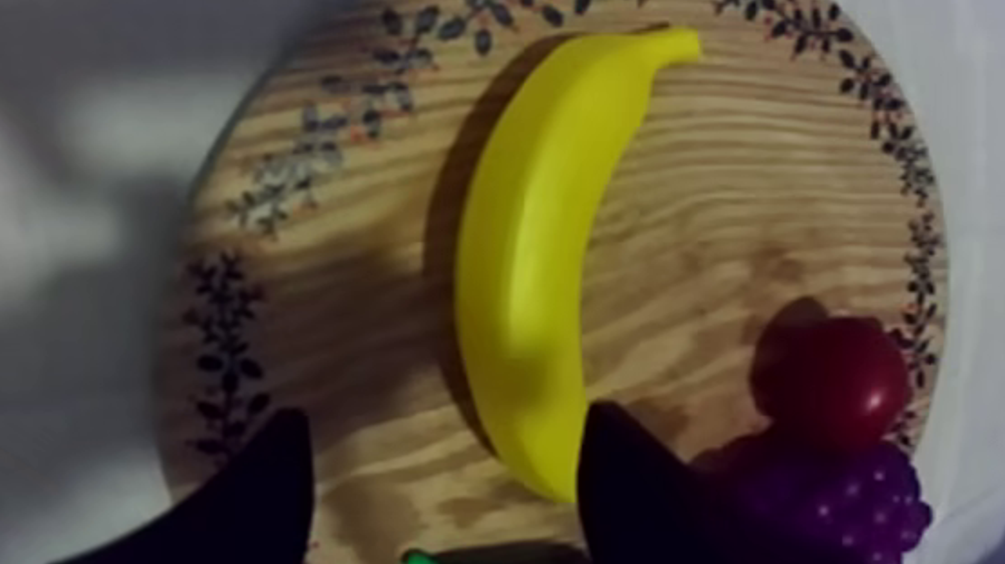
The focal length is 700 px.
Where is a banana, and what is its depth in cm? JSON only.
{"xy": [573, 112], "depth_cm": 18.6}
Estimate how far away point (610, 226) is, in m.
0.229
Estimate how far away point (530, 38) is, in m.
0.205
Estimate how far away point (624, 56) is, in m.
0.191
